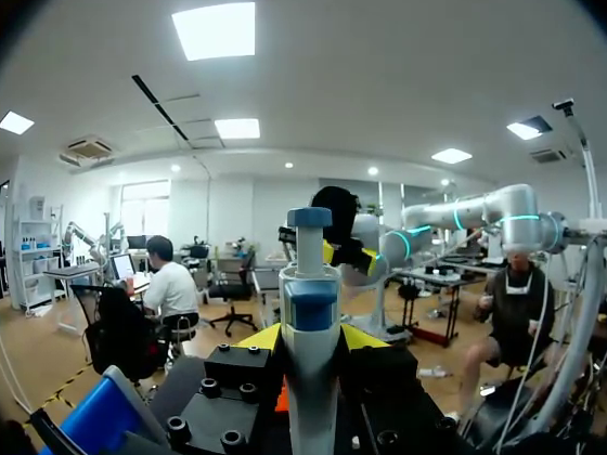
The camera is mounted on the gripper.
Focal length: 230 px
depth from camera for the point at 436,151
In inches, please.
roughly 135.7 in
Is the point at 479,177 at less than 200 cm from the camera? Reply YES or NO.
NO
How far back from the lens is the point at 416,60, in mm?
roughly 1402 mm
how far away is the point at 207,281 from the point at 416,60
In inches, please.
roughly 160.7 in
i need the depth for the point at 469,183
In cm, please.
roughly 481.6 cm
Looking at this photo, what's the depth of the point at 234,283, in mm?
roughly 2972 mm
